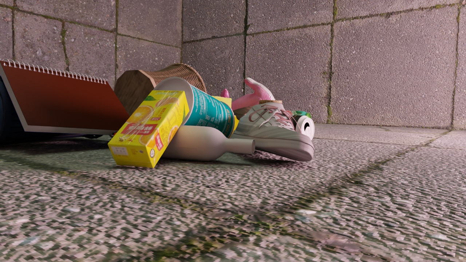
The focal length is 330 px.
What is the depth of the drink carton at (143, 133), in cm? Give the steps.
Edges: (173, 90), (124, 165)
True size ≈ 12.7 cm
Size in pixels = sqrt((173 - 124)^2 + (165 - 90)^2) = 90 px
Depth = focal length * true size / size in pixels = 330 * 12.7 / 90 = 46.6 cm
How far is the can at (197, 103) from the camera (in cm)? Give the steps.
Edges: (156, 86), (233, 131)
True size ≈ 16.8 cm
Size in pixels = sqrt((233 - 156)^2 + (131 - 86)^2) = 89 px
Depth = focal length * true size / size in pixels = 330 * 16.8 / 89 = 62.3 cm
